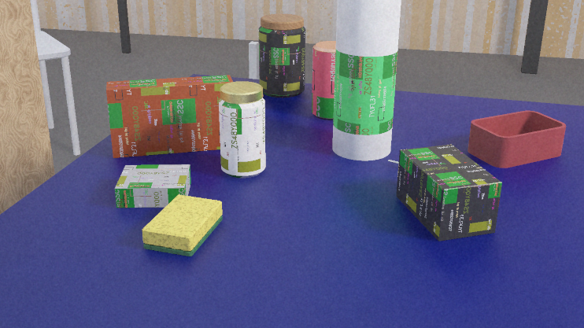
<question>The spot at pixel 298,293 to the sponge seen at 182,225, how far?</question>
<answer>around 15.9 cm</answer>
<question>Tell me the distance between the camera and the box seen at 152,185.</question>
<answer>around 82.7 cm</answer>
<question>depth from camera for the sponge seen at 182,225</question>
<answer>around 74.0 cm</answer>
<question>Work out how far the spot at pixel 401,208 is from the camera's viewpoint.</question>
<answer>around 83.4 cm</answer>
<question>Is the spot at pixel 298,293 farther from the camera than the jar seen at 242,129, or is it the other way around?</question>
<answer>the jar seen at 242,129</answer>
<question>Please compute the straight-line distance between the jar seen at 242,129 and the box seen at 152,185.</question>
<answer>around 13.9 cm</answer>
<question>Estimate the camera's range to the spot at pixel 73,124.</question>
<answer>around 283.9 cm</answer>
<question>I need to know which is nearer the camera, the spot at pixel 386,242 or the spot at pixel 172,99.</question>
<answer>the spot at pixel 386,242</answer>
